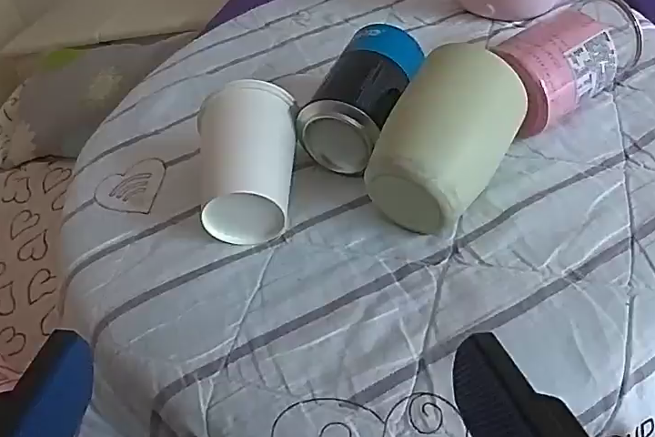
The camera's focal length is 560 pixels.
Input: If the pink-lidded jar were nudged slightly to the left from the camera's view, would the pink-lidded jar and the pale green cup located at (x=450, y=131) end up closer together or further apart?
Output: closer together
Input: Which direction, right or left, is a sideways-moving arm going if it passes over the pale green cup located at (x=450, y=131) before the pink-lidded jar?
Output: right
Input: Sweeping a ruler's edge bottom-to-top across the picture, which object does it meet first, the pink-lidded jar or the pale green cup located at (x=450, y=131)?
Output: the pale green cup
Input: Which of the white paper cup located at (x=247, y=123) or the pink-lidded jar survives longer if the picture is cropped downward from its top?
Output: the white paper cup
